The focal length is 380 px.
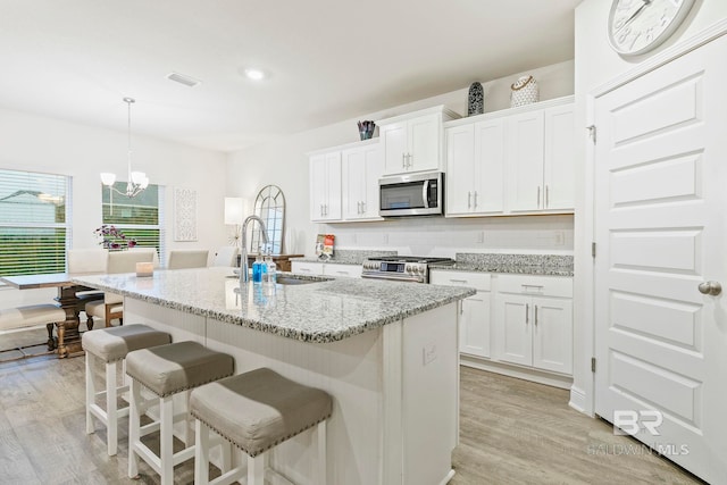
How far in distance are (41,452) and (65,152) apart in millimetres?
4235

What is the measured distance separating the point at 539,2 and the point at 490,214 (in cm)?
160

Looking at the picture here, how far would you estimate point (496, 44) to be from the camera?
9.90 feet

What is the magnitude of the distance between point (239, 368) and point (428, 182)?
2539 millimetres

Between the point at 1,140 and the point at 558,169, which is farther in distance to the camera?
the point at 1,140

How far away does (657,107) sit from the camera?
6.42 ft

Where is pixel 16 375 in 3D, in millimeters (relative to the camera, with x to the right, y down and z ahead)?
(-2868, 1098, 3102)

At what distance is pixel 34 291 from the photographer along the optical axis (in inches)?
183

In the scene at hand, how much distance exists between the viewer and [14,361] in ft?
11.3

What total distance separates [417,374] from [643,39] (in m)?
2.15

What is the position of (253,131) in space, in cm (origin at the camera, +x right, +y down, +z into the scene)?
(-157, -159, 536)

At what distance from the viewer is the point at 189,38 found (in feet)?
9.41

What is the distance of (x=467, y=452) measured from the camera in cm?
197

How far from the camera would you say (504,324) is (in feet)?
10.1

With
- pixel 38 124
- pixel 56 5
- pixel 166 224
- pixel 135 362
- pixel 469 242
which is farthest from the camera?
pixel 166 224

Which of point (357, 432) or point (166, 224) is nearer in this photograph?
point (357, 432)

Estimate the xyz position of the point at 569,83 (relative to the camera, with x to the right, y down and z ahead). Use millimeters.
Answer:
(1793, -1383, 3264)

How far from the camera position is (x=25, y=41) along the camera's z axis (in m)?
2.90

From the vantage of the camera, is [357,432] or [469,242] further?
[469,242]

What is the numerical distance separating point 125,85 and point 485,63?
3.46 m

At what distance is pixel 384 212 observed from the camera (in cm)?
402

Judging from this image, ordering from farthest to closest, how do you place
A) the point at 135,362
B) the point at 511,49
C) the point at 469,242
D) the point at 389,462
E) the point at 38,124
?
the point at 38,124 > the point at 469,242 > the point at 511,49 > the point at 135,362 > the point at 389,462

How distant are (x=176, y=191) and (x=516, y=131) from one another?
16.6 feet
